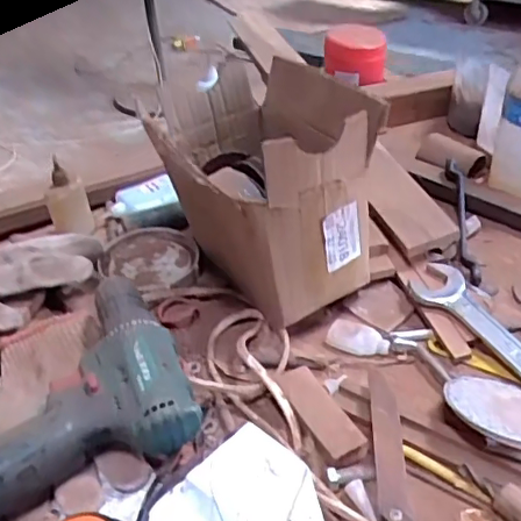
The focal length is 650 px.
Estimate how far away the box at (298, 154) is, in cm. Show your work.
Edge pixels: (276, 56), (276, 327)
True size ≈ 26.2 cm
Size in pixels = 327 − 56 = 271 px
Distance = focal length × true size ÷ size in pixels = 650 × 26.2 ÷ 271 = 62.8 cm
